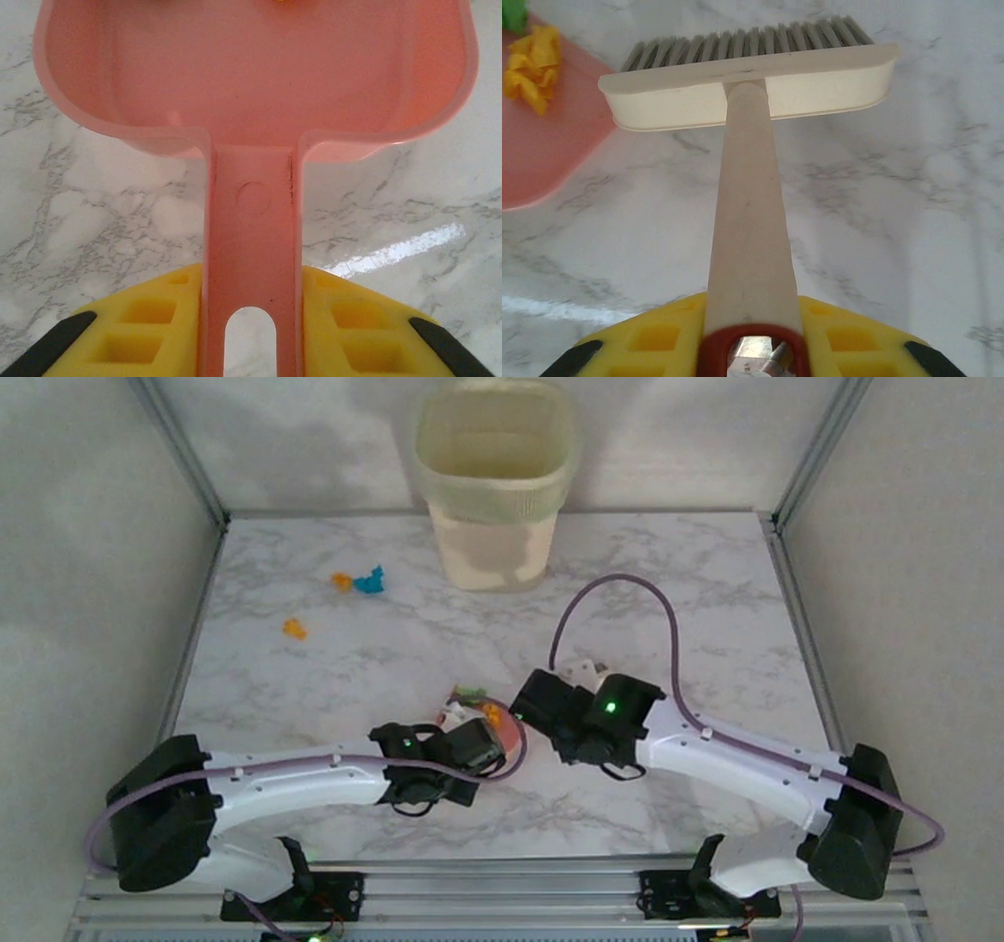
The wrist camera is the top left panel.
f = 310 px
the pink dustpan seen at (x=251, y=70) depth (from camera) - 0.129 metres
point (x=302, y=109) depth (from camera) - 0.127 metres
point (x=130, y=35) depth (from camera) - 0.129 metres
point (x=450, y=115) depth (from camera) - 0.088 metres
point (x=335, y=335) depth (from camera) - 0.060 metres
